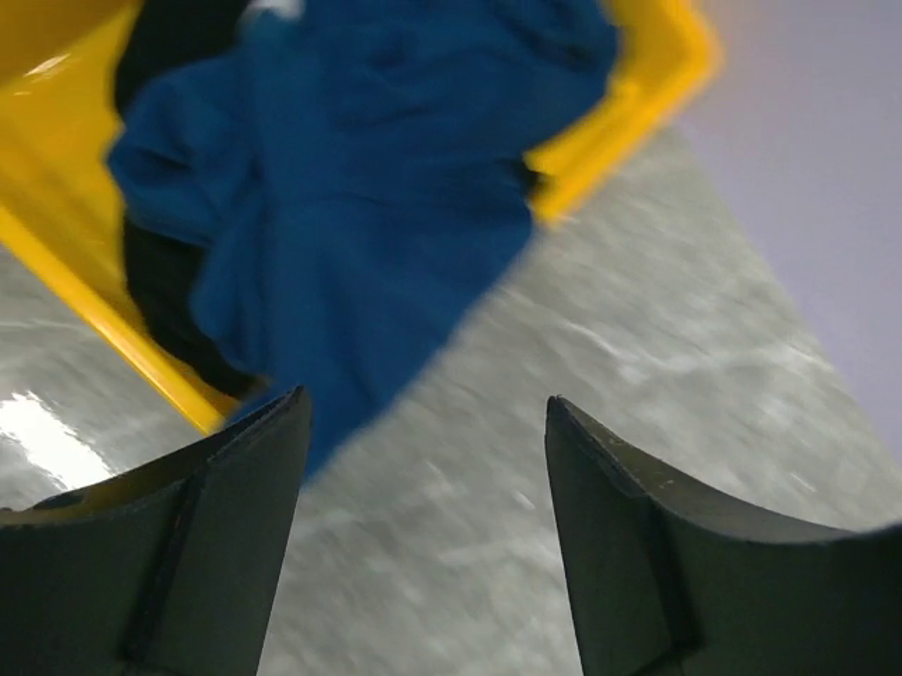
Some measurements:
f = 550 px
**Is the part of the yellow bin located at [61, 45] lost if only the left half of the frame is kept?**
no

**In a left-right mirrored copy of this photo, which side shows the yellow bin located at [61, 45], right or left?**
right

